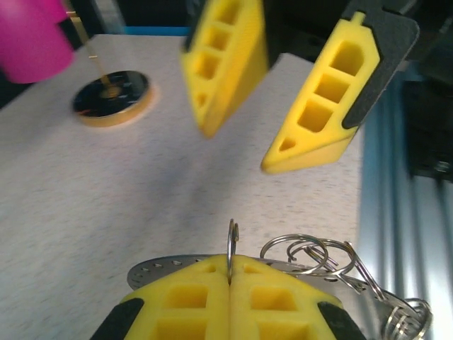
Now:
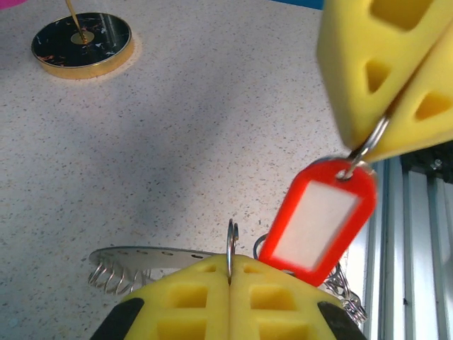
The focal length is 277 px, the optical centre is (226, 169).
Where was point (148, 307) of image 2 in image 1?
on the gripper
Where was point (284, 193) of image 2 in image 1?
[288, 206]
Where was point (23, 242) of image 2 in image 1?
[61, 265]
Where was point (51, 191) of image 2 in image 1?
[84, 221]
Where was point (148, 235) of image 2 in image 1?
[165, 253]
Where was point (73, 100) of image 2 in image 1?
[103, 144]
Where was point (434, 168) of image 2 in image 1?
[438, 170]
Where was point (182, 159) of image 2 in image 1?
[194, 184]
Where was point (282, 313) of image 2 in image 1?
on the gripper
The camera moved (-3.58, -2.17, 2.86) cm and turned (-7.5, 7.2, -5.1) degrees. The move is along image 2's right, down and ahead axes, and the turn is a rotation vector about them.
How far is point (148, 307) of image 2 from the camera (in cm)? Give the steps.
Match in image 1: it moves with the camera, so can't triangulate
Depth by eye ≈ 6.0 cm
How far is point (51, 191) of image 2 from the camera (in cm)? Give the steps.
Match in image 1: (84, 221)
Lens distortion: small
With the camera's turn undone = (84, 221) rotated by (7.5, -7.2, 5.1) degrees = (36, 172)
Shift in y = 172 - 191 = -19 px
Pixels from centre = 172 - 169 = 3 px
Depth = (focal length * move down - pixels from centre * move ahead) / shift = (277 * (-2.17) - 3 * 2.86) / (-19) = (-601.09 - 8.58) / (-19) = -609.67 / (-19) = 32.1 cm
